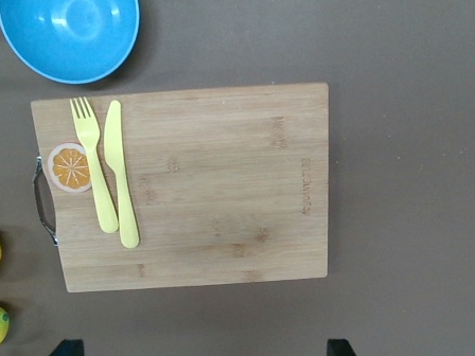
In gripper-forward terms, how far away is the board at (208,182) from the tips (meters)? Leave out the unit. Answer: 0.319
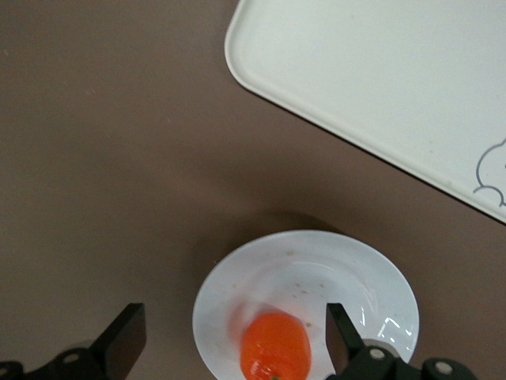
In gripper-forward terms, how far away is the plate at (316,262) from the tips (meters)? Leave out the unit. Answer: 0.140
